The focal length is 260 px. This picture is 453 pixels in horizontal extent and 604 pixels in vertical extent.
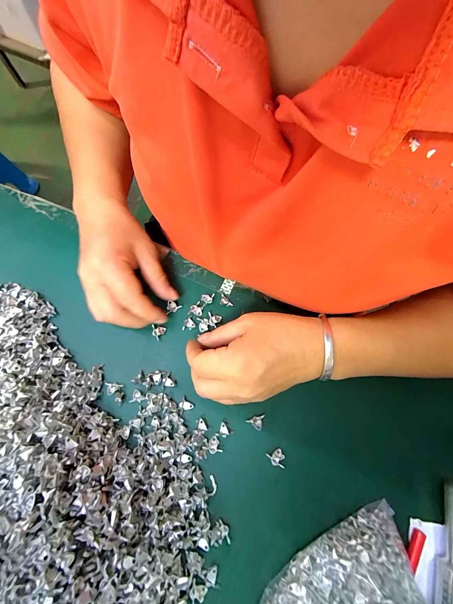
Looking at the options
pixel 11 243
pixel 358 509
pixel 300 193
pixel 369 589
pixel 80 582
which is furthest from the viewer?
pixel 11 243

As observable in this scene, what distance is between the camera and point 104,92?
0.23 meters

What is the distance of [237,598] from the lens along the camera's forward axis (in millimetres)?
209

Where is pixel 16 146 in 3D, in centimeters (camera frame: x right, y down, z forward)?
(-100.7, -74.2, 122.3)

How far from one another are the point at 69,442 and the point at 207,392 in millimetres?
118

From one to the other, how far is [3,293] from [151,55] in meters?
0.27

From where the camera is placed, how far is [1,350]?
9.36 inches

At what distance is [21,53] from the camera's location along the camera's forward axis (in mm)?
1062

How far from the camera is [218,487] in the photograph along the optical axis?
23.2cm

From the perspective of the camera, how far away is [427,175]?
11.2cm

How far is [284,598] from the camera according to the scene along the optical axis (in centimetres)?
19.9

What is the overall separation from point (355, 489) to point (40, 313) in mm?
359

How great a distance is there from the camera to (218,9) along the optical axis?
0.10 metres

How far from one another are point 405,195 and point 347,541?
264mm

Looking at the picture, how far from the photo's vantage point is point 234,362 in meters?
0.19

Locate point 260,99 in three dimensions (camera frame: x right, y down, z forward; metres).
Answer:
(0.016, -0.095, 0.120)

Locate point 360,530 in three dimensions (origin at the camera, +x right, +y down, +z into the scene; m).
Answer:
(0.112, 0.191, 0.214)

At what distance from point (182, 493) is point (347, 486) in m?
0.15

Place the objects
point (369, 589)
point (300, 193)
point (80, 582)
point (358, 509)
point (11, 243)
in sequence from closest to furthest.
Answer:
point (300, 193) → point (80, 582) → point (369, 589) → point (358, 509) → point (11, 243)

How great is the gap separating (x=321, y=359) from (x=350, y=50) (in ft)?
0.57

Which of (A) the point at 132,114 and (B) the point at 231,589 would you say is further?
(B) the point at 231,589

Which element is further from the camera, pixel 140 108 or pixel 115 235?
pixel 115 235

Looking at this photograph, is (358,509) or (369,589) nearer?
(369,589)
